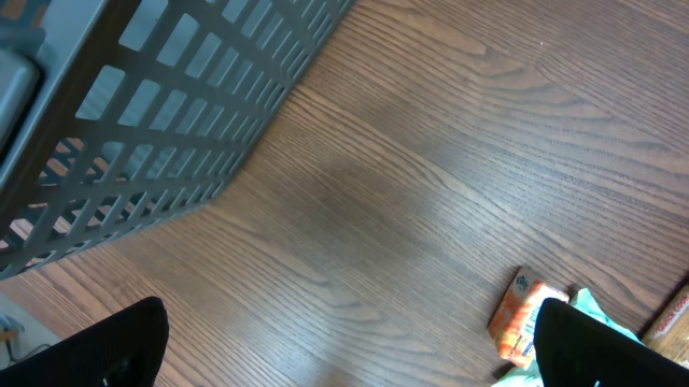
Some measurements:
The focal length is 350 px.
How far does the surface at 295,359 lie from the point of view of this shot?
38.5 cm from the camera.

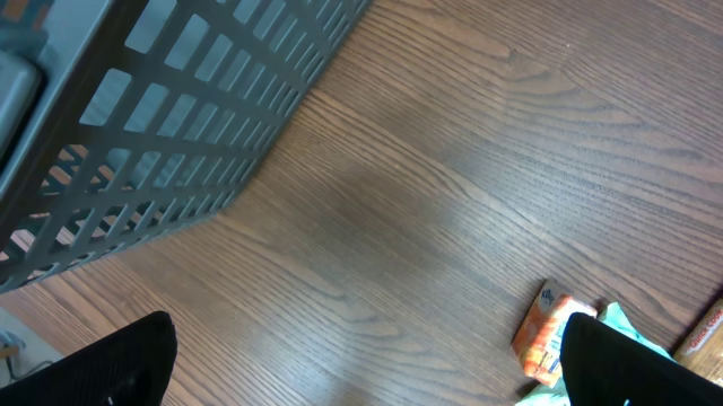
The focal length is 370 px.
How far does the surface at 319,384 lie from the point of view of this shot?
38.4 cm from the camera.

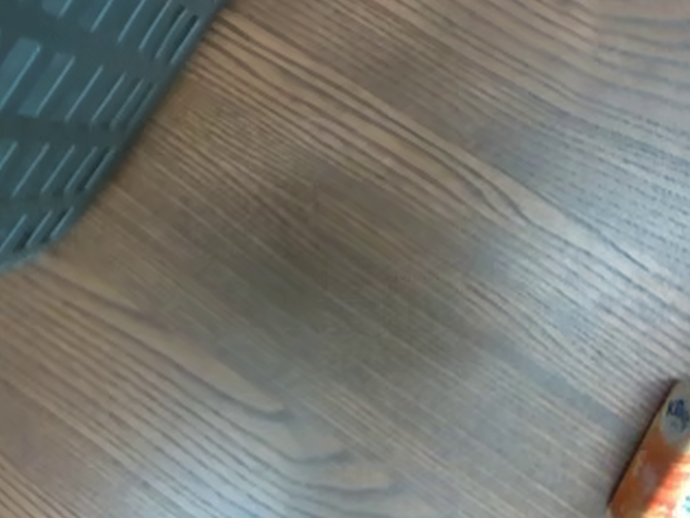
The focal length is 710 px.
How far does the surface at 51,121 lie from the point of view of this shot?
26.5 cm from the camera.

